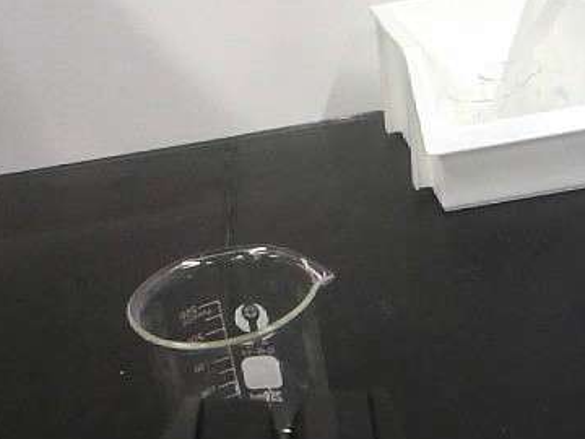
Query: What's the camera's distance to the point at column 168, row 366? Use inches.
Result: 11.4 inches
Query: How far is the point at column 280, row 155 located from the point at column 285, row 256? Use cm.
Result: 39.9 centimeters
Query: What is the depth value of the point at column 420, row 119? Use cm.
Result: 53.6 centimeters
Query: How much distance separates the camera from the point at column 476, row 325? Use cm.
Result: 43.6 centimeters
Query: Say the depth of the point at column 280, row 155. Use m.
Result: 0.734 meters
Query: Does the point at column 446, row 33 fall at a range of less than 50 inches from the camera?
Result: yep
